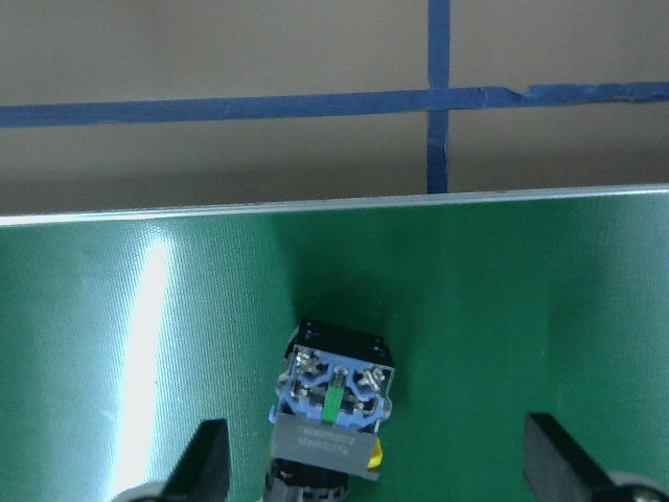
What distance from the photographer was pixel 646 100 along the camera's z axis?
0.738 feet

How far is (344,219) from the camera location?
169mm

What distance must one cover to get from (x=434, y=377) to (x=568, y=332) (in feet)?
0.167

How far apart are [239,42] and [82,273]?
0.409ft

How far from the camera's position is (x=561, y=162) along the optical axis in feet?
0.757

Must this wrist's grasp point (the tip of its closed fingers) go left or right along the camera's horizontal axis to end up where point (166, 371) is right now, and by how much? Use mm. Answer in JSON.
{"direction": "left", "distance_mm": 75}

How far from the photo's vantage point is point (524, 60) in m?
0.222

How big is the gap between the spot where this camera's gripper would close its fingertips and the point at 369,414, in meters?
0.005

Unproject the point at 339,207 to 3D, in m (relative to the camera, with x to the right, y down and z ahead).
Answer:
(0.001, -0.016, 0.168)

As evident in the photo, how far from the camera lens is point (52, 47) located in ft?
0.736

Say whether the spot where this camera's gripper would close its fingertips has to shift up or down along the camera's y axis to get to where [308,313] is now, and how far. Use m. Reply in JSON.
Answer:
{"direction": "up", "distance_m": 0.036}

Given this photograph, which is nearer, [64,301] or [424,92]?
[64,301]

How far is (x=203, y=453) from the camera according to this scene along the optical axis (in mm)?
124

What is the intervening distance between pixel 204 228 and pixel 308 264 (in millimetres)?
39

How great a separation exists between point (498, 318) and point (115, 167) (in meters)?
0.187

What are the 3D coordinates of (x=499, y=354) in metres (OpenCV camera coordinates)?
(0.059, 0.037, 0.177)

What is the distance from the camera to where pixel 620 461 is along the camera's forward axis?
18.1 cm

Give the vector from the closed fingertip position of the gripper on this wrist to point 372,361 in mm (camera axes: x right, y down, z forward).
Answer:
(0, -22, -1)

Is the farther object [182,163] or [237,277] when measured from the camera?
[182,163]

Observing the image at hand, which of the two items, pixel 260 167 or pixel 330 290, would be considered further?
pixel 260 167

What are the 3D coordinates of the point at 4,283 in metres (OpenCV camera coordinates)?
(-0.119, 0.011, 0.174)

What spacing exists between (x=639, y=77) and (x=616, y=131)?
25 millimetres

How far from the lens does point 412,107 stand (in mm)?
227

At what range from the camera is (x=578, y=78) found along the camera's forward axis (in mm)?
224
